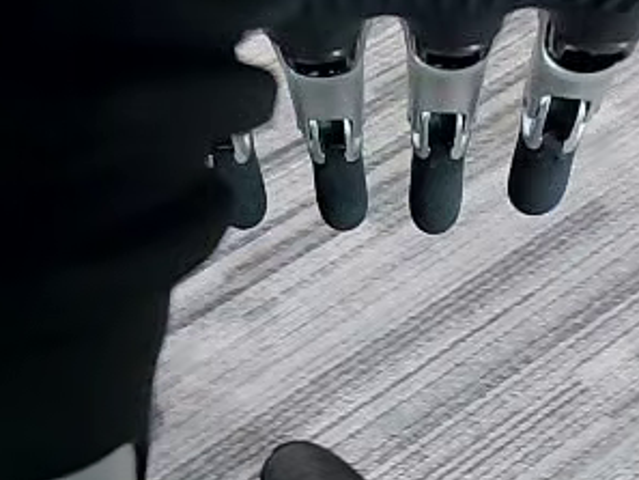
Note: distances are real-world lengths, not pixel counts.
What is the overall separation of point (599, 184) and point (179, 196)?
0.577m

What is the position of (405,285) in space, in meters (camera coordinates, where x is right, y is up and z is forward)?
(0.069, -0.036, 0.545)

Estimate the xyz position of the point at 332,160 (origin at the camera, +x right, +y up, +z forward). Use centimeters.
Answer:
(0.4, 2.0, 18.8)

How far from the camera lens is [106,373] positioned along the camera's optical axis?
0.064 m

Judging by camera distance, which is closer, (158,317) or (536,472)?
(158,317)

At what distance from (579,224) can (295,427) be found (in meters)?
0.290

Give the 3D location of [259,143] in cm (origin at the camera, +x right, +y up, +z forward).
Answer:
(-5.1, 8.0, 61.4)

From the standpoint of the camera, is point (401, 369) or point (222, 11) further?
point (401, 369)

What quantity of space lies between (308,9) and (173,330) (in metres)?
0.469

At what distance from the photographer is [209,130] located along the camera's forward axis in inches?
2.59

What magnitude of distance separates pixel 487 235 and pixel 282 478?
26.1 centimetres

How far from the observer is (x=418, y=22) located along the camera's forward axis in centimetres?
9.5

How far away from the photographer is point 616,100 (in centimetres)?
62.0

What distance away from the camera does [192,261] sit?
0.070 meters

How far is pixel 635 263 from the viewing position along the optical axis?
21.39 inches

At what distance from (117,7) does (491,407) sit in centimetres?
48.2

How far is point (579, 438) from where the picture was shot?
0.477 metres

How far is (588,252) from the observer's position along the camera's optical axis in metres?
0.550

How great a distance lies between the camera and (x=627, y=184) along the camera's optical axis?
0.579 meters

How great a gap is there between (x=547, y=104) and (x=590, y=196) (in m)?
0.472

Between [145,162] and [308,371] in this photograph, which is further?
[308,371]
